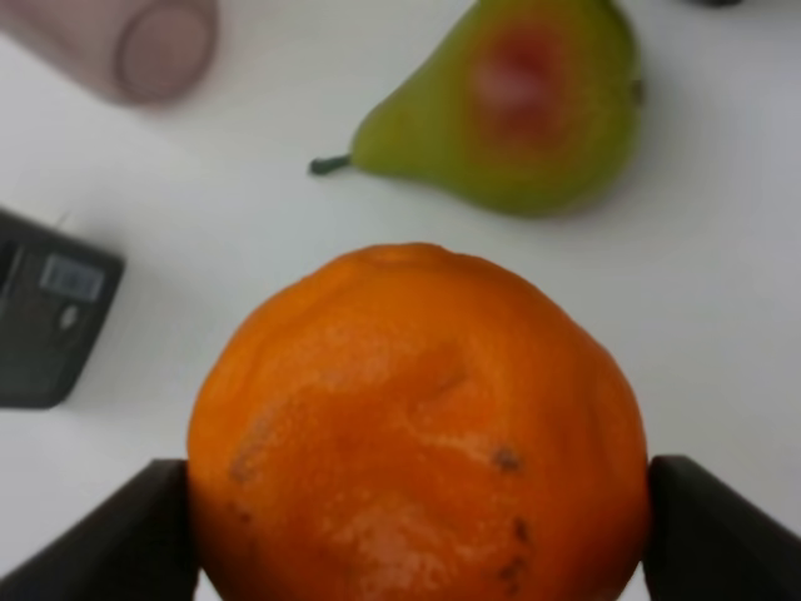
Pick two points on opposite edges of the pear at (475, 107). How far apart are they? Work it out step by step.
Physical size ≈ 8.2 cm
Edge pixels: (374, 107), (636, 107)
Size in pixels = 636 - 374 = 262 px
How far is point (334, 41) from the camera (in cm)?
29.0
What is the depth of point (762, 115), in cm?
25.7
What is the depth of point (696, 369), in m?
0.249
